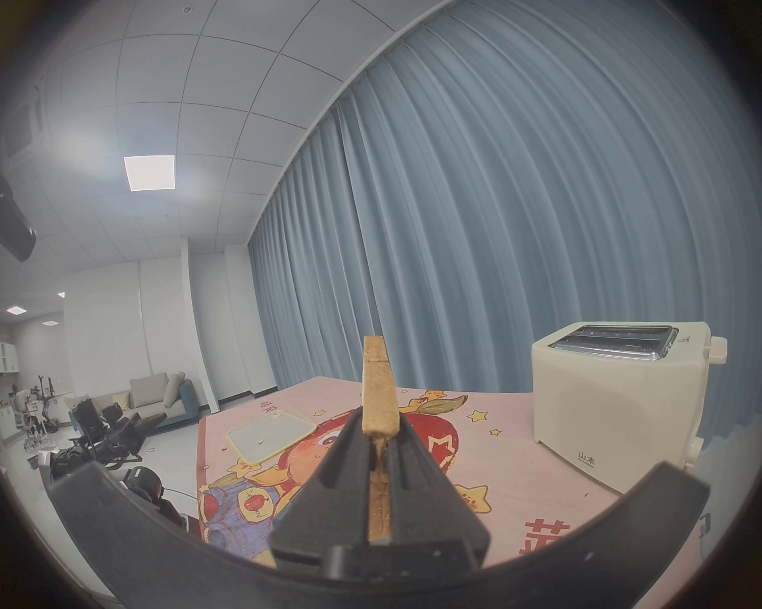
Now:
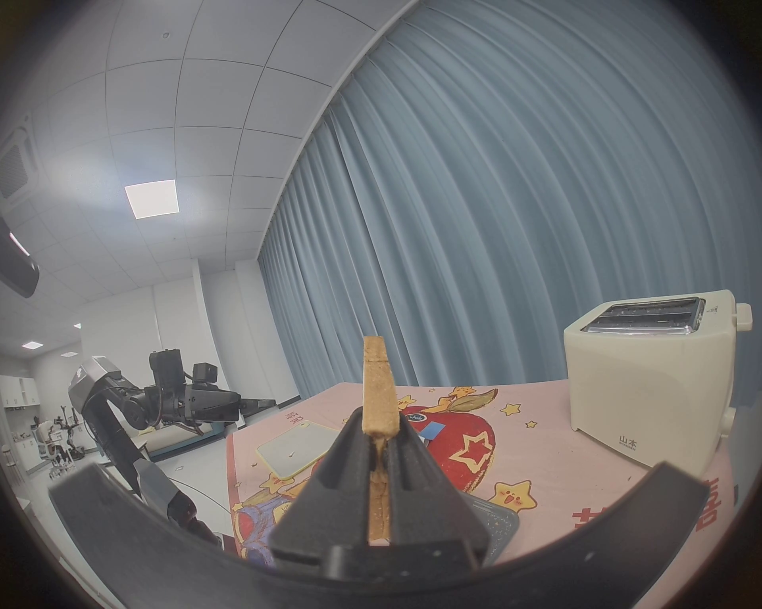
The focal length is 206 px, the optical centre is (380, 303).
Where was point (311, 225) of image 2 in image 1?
[305, 216]
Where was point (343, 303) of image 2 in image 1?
[328, 297]
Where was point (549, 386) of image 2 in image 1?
[517, 397]
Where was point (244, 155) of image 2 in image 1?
[247, 138]
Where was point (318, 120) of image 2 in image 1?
[325, 113]
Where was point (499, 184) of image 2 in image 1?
[492, 197]
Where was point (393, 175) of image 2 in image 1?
[392, 176]
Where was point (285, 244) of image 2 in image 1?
[277, 232]
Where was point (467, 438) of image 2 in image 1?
[432, 439]
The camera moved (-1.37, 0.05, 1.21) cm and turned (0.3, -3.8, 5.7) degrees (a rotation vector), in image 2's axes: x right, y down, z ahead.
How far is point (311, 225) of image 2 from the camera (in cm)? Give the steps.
Match in image 1: (305, 216)
Lens distortion: too large to triangulate
Depth by eye: about 188.1 cm
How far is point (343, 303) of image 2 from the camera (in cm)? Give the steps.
Match in image 1: (328, 297)
Lens distortion: small
With the camera's turn undone = (328, 297) rotated by (-0.3, 3.8, -5.7) degrees = (342, 303)
Shift in x = 342 - 343 = -1 px, too small to triangulate
Depth by eye: about 173.4 cm
